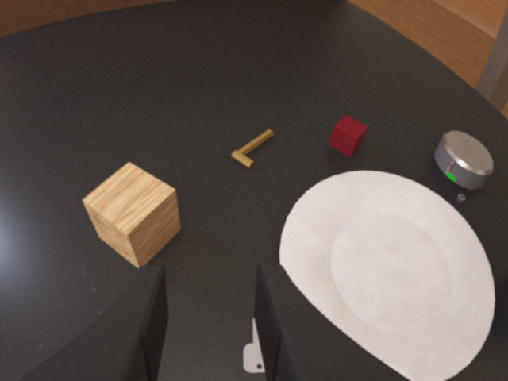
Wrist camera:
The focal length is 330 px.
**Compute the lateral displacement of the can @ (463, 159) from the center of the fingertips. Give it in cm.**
Right by 31.3 cm.

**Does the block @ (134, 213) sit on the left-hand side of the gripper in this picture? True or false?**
True.

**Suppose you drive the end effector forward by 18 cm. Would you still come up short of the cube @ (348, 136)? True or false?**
True.

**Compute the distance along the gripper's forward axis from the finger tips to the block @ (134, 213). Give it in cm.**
16.2 cm.

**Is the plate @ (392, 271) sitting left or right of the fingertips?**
Right.

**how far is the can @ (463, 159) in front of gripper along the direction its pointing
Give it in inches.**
9.7 in.

